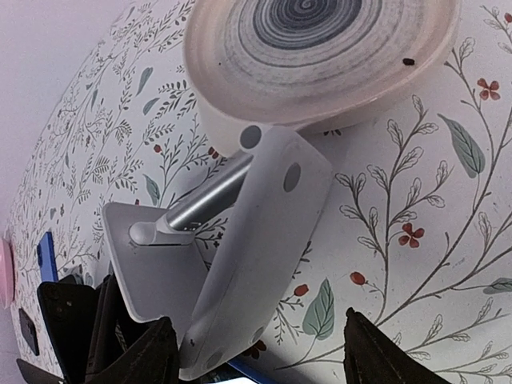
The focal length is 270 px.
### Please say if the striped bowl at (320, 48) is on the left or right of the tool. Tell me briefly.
The answer is right.

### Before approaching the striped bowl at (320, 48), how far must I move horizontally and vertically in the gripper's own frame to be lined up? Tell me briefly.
Move 3.5 centimetres to the right and 10.1 centimetres up.

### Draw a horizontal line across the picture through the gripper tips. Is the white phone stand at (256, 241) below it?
No.

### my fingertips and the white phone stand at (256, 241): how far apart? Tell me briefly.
3.6 centimetres from the fingertips.

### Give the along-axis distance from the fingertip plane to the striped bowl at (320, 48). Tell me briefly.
9.6 centimetres from the fingertips.

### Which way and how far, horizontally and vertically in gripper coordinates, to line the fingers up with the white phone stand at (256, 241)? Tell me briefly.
Go 0.2 centimetres to the left and 3.4 centimetres up.

